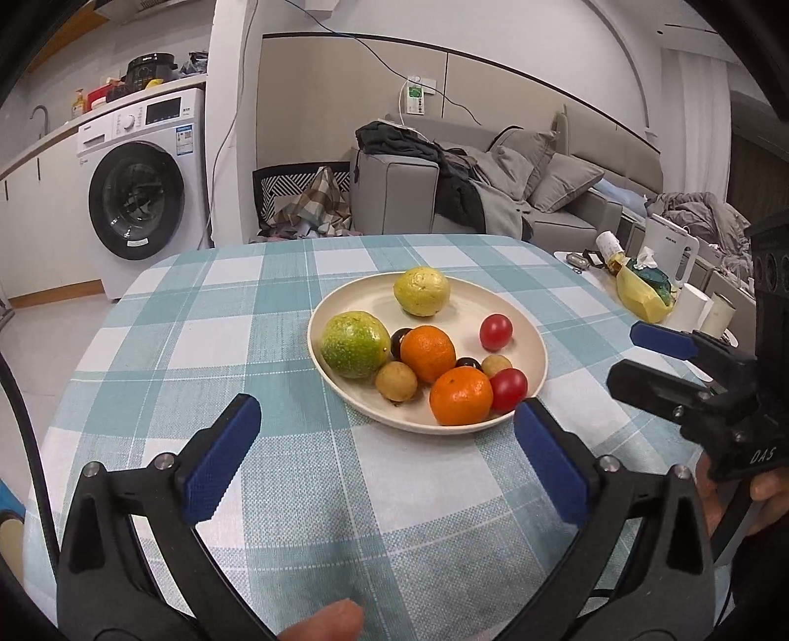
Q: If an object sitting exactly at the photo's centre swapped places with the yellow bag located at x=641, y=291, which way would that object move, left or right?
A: Right
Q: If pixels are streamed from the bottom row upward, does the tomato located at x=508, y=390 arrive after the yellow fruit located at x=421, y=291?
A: No
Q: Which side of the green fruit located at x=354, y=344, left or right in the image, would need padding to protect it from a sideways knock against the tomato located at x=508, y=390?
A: Right
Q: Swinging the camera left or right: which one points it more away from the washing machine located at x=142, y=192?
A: Right
